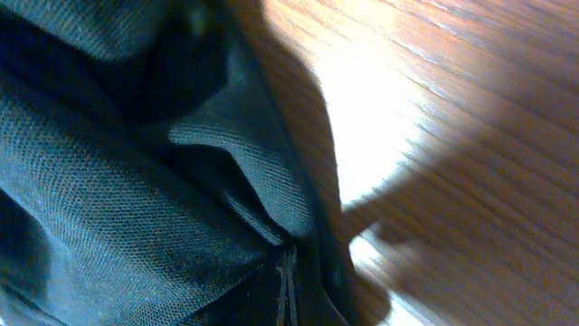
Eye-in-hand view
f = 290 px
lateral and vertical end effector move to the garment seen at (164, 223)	1.7 inches to the left, then 0.3 inches up.
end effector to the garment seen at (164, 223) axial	0.5 inches.
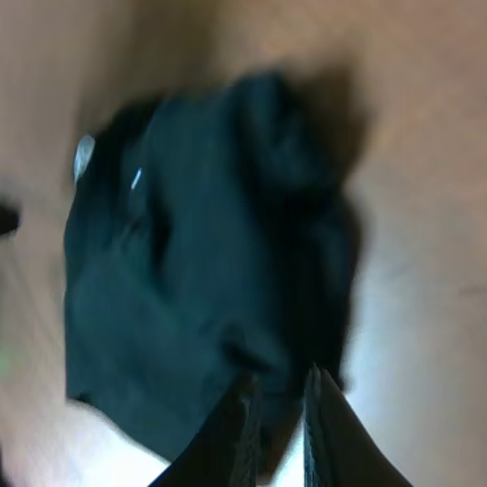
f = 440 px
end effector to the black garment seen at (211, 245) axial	5.0 inches.
